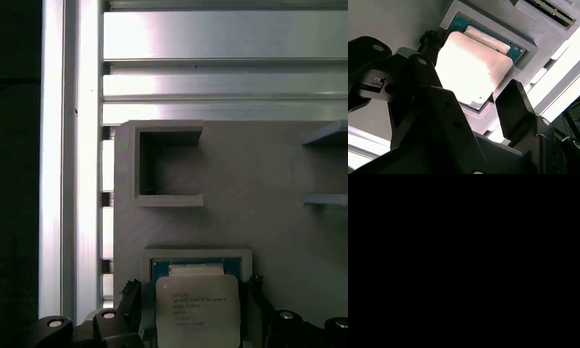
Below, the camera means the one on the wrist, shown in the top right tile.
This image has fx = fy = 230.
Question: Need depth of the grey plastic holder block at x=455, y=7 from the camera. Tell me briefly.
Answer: Estimated at 4.9 inches.

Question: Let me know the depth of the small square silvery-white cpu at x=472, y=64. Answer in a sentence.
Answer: The small square silvery-white cpu at x=472, y=64 sits about 5.5 inches away.

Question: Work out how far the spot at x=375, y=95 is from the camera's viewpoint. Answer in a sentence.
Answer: That's 4.3 inches.

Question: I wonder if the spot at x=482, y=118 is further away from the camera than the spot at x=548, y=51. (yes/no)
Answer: Yes.

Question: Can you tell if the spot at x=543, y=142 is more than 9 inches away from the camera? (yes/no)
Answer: No.

